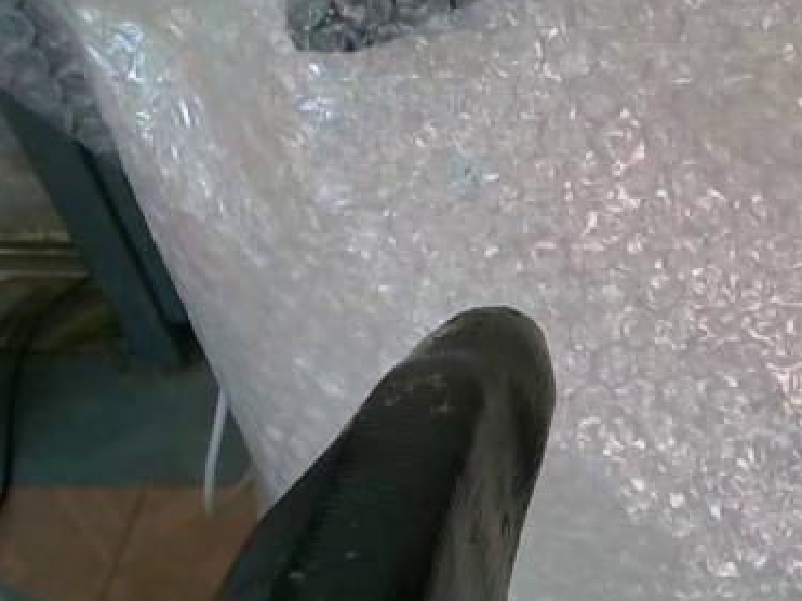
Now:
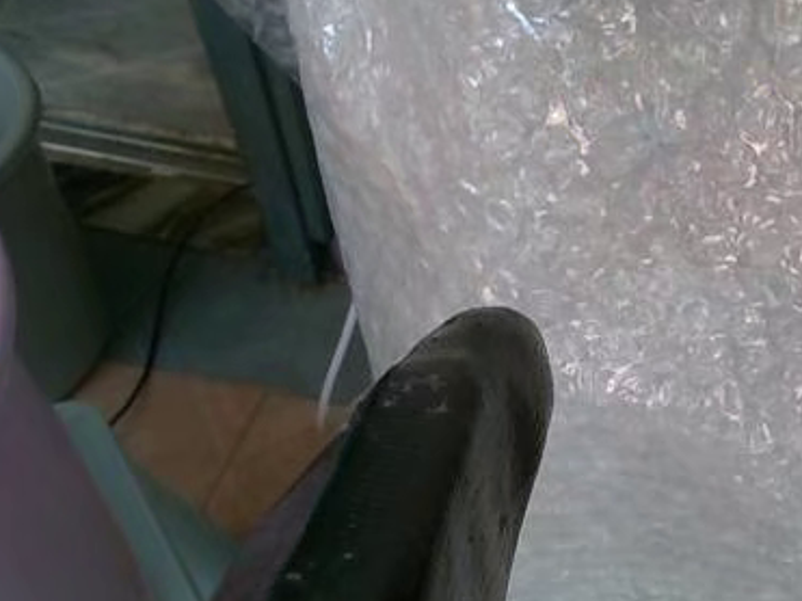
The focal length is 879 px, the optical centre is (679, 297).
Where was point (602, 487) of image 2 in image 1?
hidden
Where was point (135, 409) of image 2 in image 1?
out of view
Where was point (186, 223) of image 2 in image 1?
[25, 327]
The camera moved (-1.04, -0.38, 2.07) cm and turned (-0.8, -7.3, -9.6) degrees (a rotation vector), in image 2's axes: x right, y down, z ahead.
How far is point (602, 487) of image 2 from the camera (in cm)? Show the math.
Match in image 1: hidden, so can't triangulate
Depth by eye ≈ 27.2 cm
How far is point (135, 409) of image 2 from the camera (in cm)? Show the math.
Match in image 1: out of view, so can't triangulate
Depth by eye ≈ 91.0 cm
